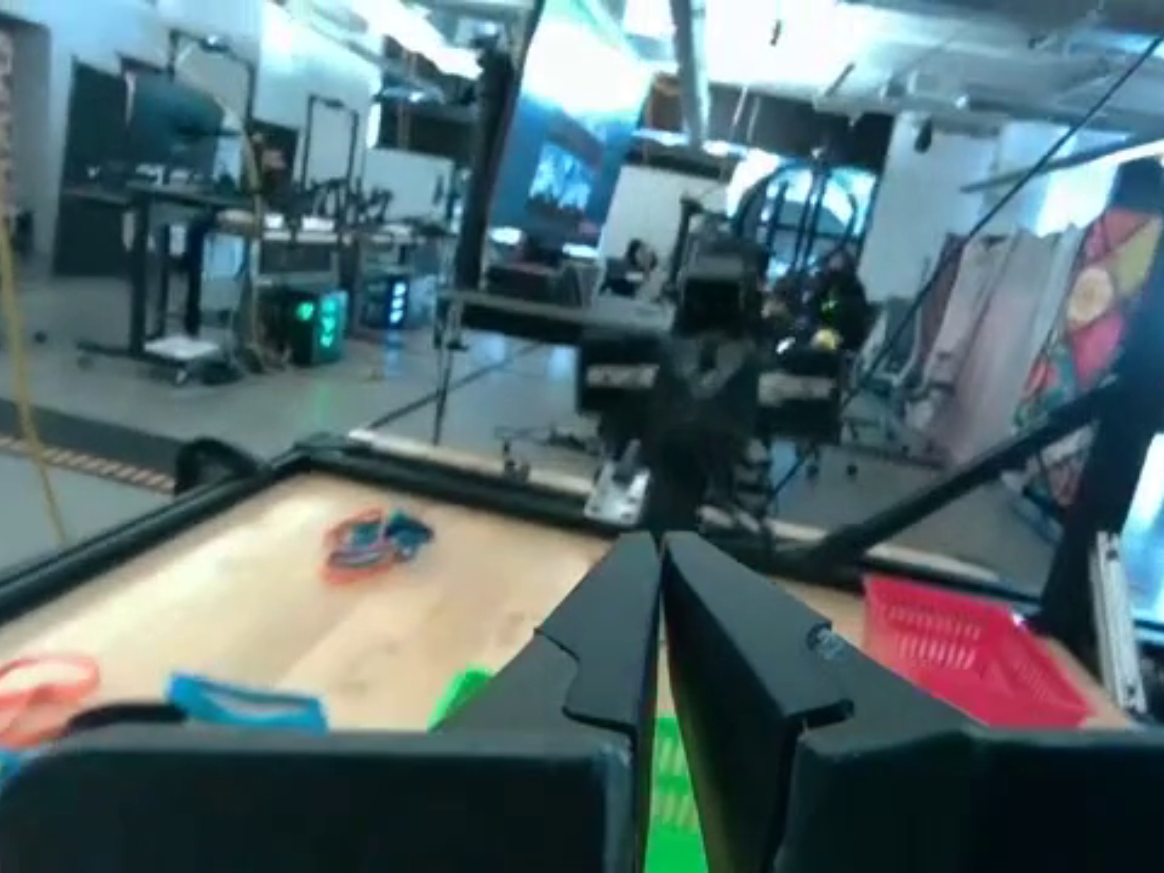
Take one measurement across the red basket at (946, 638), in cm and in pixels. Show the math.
Real size ~ 15.9 cm
Edges: (865, 592), (1084, 717)
Size in pixels = sqrt((1084 - 865)**2 + (717 - 592)**2) = 252 px
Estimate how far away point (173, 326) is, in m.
4.184
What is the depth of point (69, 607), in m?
0.464
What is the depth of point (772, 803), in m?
0.067
